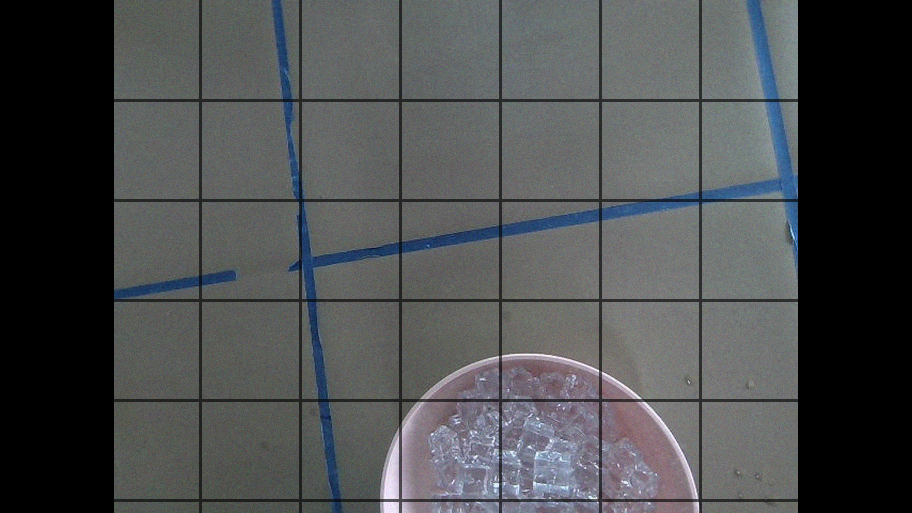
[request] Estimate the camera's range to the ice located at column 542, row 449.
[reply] I'd say 36.4 centimeters.
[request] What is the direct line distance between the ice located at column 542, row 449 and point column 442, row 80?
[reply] I get 31.5 centimeters.
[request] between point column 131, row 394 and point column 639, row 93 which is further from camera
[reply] Point column 131, row 394, I'd say.
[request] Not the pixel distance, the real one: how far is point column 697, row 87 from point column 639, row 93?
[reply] It's about 4.5 centimeters.
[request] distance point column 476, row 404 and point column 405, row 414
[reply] 8.6 centimeters or so.
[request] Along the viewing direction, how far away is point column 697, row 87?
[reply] 40.0 centimeters or so.
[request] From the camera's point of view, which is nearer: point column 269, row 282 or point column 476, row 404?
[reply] Should be point column 476, row 404.
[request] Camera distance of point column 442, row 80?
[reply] 43.6 centimeters from the camera.
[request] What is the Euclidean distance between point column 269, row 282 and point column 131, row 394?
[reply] 18.2 centimeters or so.
